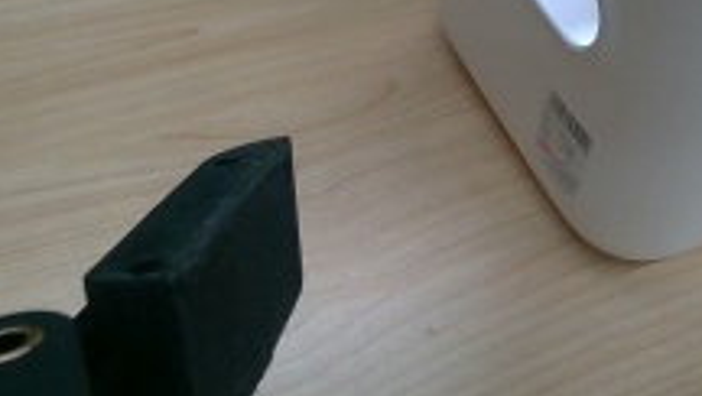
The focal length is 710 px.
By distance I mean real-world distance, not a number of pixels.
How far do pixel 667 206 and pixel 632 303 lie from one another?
0.05 metres

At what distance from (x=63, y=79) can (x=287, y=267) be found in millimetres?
257

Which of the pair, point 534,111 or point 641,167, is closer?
point 641,167

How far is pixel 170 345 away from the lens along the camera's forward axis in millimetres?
71

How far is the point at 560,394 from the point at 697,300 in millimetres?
67

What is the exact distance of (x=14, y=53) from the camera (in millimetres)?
327

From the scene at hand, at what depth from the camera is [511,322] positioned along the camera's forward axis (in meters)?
0.25

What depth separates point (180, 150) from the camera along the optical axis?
0.30m

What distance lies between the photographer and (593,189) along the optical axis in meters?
0.23

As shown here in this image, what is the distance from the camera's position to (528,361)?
243 mm

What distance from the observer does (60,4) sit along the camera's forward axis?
34.4cm

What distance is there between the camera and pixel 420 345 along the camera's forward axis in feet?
0.81

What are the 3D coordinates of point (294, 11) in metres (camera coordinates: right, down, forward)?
(-0.026, -0.090, 0.341)

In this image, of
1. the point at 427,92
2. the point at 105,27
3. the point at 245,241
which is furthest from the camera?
the point at 105,27

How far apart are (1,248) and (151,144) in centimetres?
6.3

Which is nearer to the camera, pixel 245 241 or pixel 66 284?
pixel 245 241

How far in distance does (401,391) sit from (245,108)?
137mm

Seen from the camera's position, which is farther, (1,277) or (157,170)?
(157,170)

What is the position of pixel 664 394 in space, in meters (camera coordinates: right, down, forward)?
(0.108, 0.068, 0.235)

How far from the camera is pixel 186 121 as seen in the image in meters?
0.30

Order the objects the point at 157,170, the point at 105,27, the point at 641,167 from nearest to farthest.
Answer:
the point at 641,167
the point at 157,170
the point at 105,27

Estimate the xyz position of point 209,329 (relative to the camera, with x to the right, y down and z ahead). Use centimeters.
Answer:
(-1.4, 1.3, 7.5)

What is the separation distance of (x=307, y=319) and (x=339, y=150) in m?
0.07
